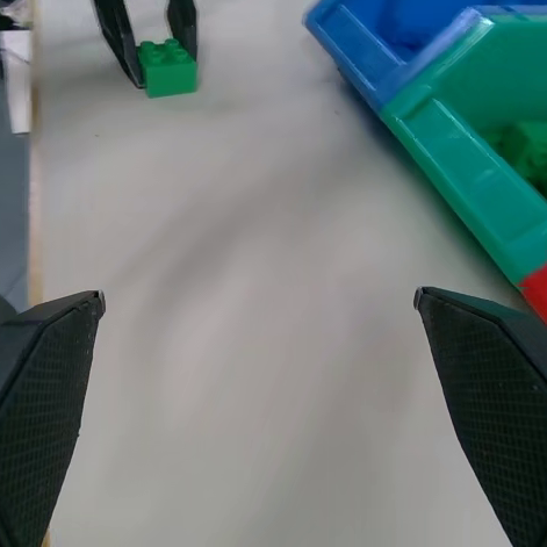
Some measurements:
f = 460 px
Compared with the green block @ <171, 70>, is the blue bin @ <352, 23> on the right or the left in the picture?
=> Right
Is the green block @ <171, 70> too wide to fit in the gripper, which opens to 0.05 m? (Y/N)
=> N
